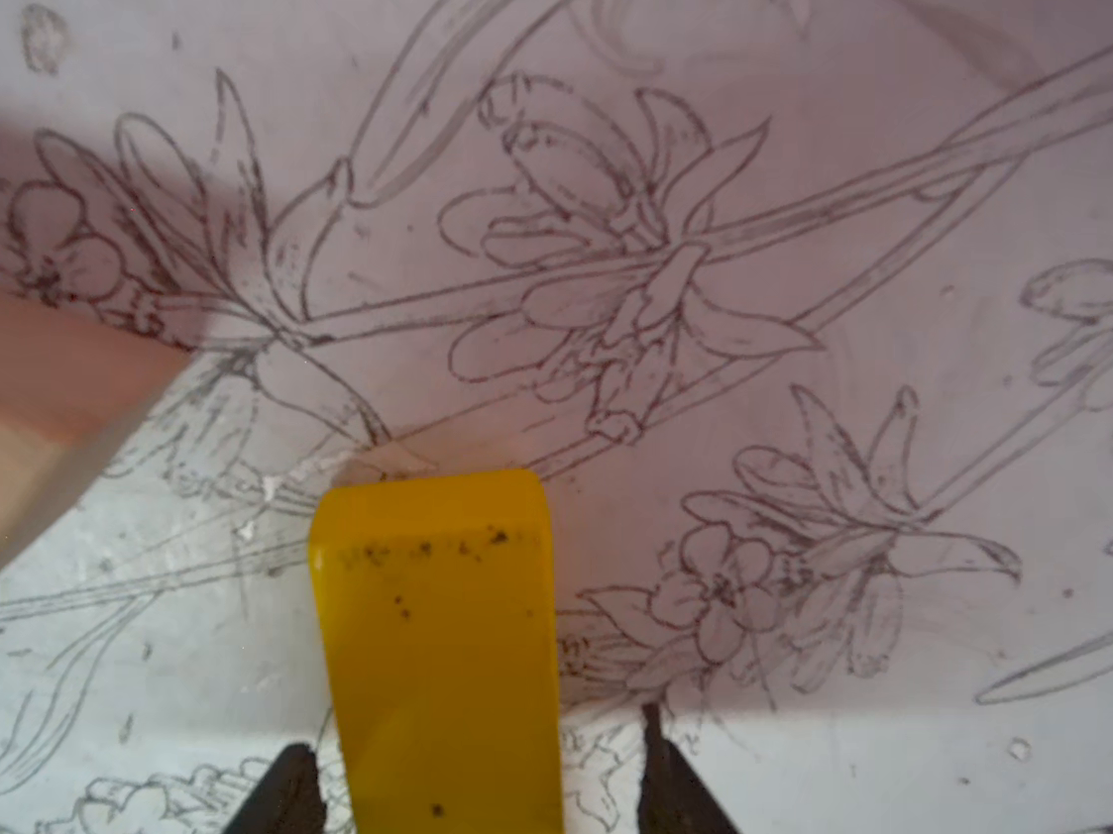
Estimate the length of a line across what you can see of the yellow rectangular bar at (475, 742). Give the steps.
Physical size ~ 2.9 cm
Edges: (342, 750), (558, 738)
Apparent size = sqrt((558 - 342)**2 + (750 - 738)**2) = 216 px
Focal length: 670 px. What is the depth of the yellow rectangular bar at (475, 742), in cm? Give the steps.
Depth = focal length * physical size / apparent size = 670 * 2.9 / 216 = 9.0 cm
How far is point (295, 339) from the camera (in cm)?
8.8
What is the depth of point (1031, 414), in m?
0.096
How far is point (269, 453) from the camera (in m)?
0.093
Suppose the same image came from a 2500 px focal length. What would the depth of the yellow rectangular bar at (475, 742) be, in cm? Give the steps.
Depth = focal length * physical size / apparent size = 2500 * 2.9 / 216 = 33.6 cm
